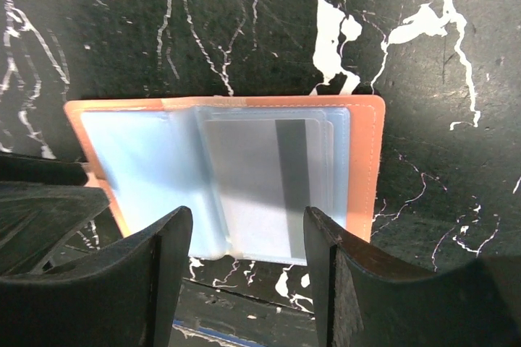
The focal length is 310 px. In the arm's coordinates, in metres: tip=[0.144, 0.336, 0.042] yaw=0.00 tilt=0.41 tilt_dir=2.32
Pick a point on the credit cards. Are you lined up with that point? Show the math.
Credit cards: at (265, 181)
Spot straight below the gripper: (254, 195)
Gap right in the picture ≈ 0.006 m
Gap up in the picture ≈ 0.009 m
Picture right, in the arm's axes = (cos(yaw), sin(yaw)) = (cos(0.00), sin(0.00)) = (1.000, 0.000)
Picture up, in the arm's axes = (-sin(yaw), cos(yaw)) = (0.000, 1.000)
Move = gap right · picture right + gap up · picture up = 0.006 · (1.000, 0.000) + 0.009 · (0.000, 1.000) = (0.006, 0.009) m
New position = tip + move = (0.144, 0.336) + (0.006, 0.009) = (0.150, 0.345) m
Length of the move = √(0.006² + 0.009²) = 0.011 m
Lined up (within 0.02 m)? 0.011 < 0.02, so yes
